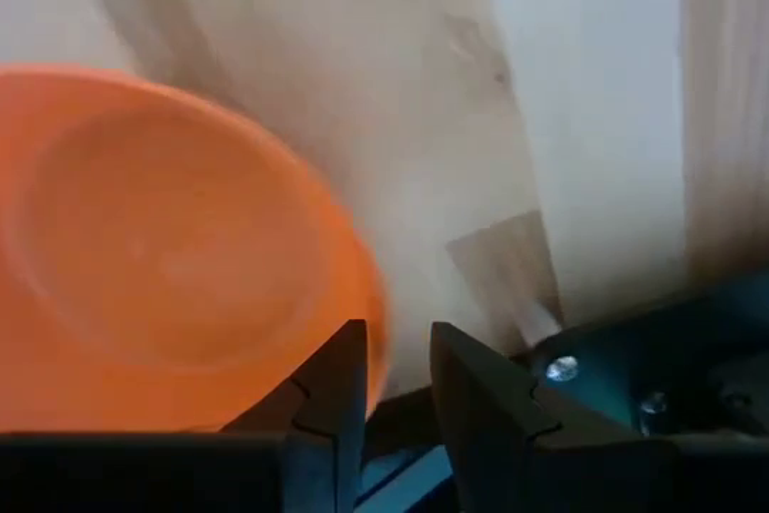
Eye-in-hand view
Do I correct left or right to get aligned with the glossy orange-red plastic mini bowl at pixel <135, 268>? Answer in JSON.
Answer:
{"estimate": "left"}
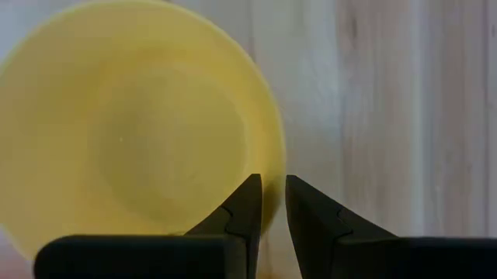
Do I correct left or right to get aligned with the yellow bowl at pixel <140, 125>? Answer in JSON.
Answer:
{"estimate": "left"}
